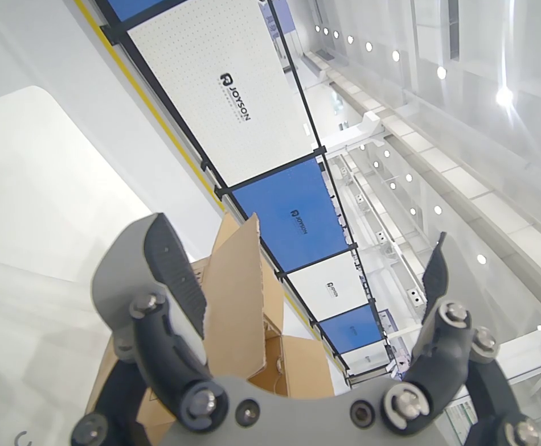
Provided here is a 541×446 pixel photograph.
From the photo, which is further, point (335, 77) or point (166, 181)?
point (335, 77)

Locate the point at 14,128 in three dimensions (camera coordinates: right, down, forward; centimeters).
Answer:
(-36.6, -13.4, 40.7)

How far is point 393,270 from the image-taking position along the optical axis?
664.4 cm

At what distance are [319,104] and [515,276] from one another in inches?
249.26

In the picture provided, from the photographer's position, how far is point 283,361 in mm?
591

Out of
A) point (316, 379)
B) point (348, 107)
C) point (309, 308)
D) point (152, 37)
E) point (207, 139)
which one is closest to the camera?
point (316, 379)

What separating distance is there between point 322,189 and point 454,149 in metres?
4.306

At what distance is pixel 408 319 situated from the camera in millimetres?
6071

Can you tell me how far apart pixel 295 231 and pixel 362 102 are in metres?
5.638

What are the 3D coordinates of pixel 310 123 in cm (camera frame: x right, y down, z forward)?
(39.1, -98.6, 266.0)

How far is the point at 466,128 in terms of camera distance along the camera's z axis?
4.845 metres

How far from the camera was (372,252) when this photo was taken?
692.6 cm

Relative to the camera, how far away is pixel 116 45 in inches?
81.55

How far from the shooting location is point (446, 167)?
5.633 meters

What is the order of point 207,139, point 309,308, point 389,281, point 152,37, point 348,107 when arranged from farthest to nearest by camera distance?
point 348,107
point 389,281
point 309,308
point 207,139
point 152,37

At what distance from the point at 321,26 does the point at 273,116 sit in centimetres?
739.3

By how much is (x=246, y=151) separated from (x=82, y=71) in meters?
1.393

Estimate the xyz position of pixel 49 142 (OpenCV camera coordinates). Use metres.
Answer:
(-0.350, -0.128, 0.455)

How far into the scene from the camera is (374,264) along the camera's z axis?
6.790 m

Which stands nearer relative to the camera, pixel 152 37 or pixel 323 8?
pixel 152 37

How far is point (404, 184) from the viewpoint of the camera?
724.7cm

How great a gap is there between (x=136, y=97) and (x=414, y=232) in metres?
7.224

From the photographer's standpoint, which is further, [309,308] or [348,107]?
[348,107]
